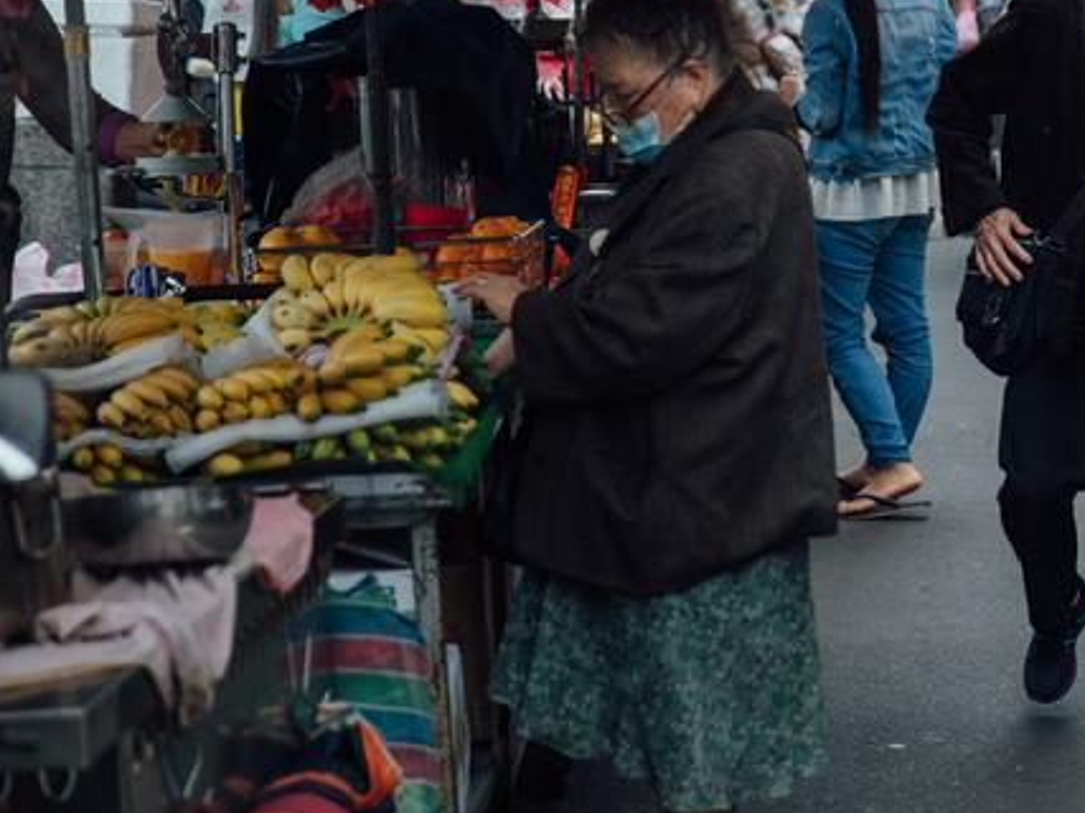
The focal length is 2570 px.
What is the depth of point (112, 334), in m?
5.20
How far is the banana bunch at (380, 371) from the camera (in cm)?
465.2
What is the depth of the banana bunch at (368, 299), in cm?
519.9
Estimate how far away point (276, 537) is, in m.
4.06
